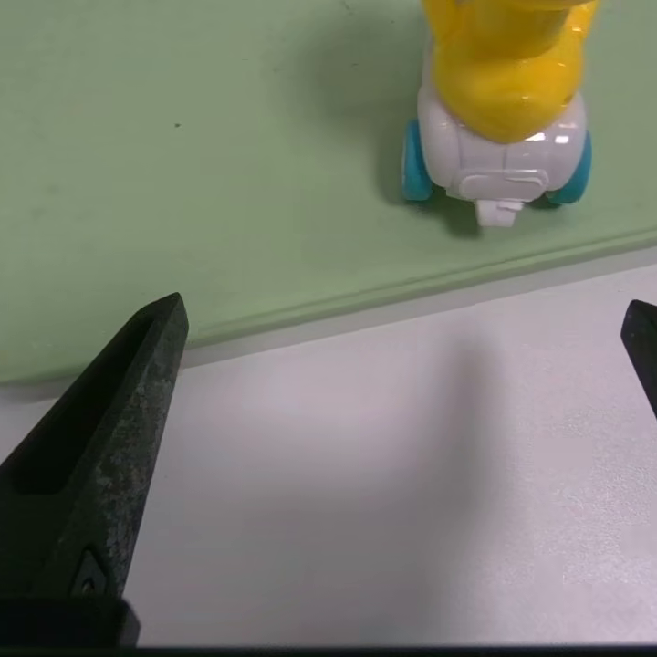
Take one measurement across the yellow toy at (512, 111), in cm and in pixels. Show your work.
Physical size ≈ 4.7 cm
Edge pixels: (418, 109), (584, 114)
Apparent size = √((584 - 418)² + (114 - 109)²) = 166 px
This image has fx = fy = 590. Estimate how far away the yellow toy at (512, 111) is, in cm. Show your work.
Distance from the camera = focal length × physical size / apparent size = 590 × 4.7 / 166 = 16.7 cm
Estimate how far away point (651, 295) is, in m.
0.189
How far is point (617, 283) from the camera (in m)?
0.190
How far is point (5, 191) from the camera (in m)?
0.202
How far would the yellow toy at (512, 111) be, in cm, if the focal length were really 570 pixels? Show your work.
Distance from the camera = focal length × physical size / apparent size = 570 × 4.7 / 166 = 16.1 cm
